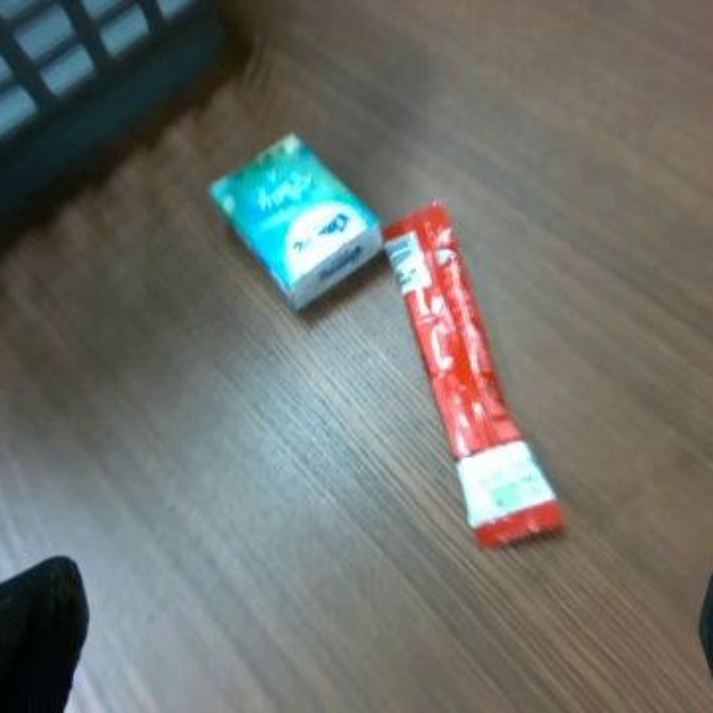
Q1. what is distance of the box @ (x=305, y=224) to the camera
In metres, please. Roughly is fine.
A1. Close to 0.29 metres.

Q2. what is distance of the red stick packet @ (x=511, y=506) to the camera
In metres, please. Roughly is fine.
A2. Close to 0.24 metres.

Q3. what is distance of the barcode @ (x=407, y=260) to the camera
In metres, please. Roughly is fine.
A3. Close to 0.30 metres.

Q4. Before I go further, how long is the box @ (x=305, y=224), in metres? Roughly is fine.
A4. I make the box @ (x=305, y=224) about 0.07 metres.

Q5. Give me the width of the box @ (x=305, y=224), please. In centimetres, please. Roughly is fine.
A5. Probably around 5 centimetres.

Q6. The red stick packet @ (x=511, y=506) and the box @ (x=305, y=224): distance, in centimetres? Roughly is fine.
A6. Just about 15 centimetres.

